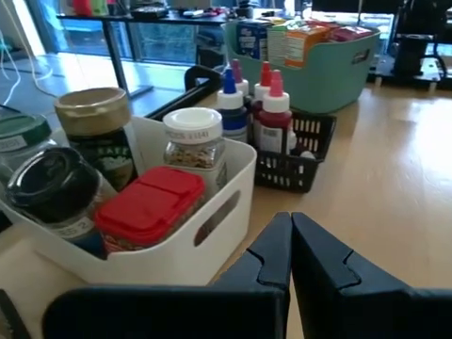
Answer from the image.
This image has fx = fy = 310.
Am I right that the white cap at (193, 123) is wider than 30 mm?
yes

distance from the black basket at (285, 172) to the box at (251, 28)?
369 mm

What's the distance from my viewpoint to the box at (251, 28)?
574 mm

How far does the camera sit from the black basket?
327 mm

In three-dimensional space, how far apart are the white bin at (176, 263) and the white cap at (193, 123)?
99 mm

